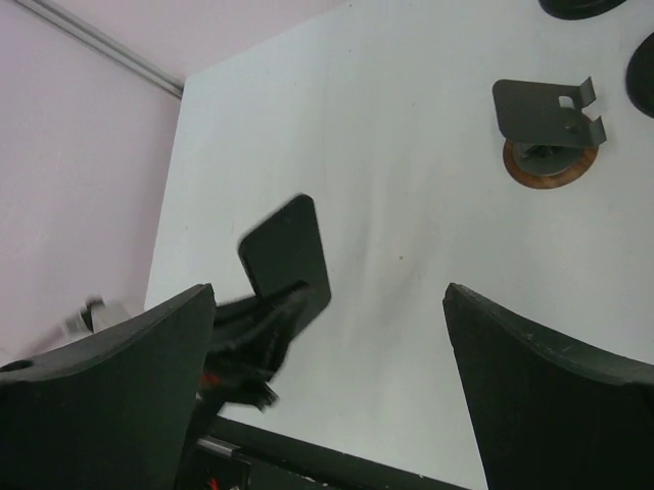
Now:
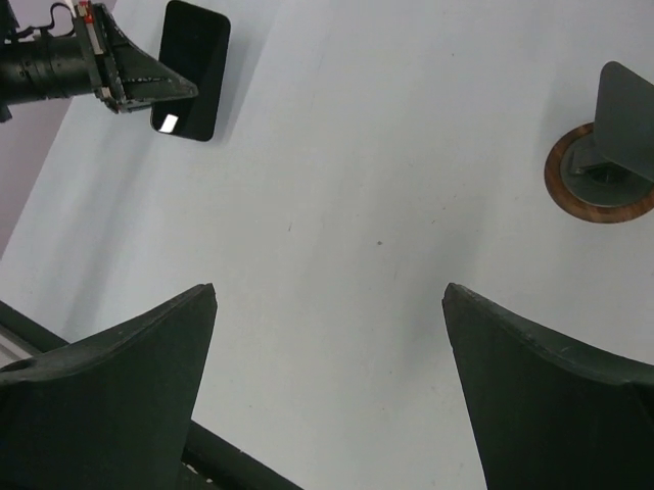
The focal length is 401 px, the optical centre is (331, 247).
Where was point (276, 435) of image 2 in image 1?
[365, 431]
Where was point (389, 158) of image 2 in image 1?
[389, 193]
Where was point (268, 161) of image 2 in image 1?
hidden
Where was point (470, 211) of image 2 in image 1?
[459, 211]
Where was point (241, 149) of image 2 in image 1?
hidden
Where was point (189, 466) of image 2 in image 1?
[307, 477]
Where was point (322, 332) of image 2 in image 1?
[377, 339]
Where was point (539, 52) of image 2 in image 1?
[473, 80]
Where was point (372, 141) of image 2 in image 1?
[373, 185]
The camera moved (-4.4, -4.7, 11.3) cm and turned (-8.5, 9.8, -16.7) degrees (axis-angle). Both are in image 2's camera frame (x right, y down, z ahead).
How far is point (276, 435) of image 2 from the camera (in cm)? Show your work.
Match in image 1: (365, 431)
Lens distortion: small
With the camera's turn undone = (365, 431) rotated by (8.5, -9.8, 16.7) degrees = (253, 357)
Disparity in y = 357 − 435 = -78 px
Pixels from centre = 357 − 247 = 110 px
Depth = (focal length × move down − pixels from centre × move ahead) / disparity = (401 × (-4.7) − 110 × 11.3) / (-78) = (-1884.7 − 1243) / (-78) = -3127.7 / (-78) = 40.1 cm
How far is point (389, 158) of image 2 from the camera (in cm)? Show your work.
Match in image 1: (389, 193)
Lens distortion: small
With the camera's turn undone = (389, 193) rotated by (8.5, -9.8, 16.7) degrees = (343, 142)
Disparity in x = 343 − 389 = -46 px
Pixels from centre = 343 − 331 = 12 px
Depth = (focal length × move right − pixels from centre × move ahead) / disparity = (401 × (-4.4) − 12 × 11.3) / (-46) = (-1764.4 − 135.6) / (-46) = -1900 / (-46) = 41.3 cm
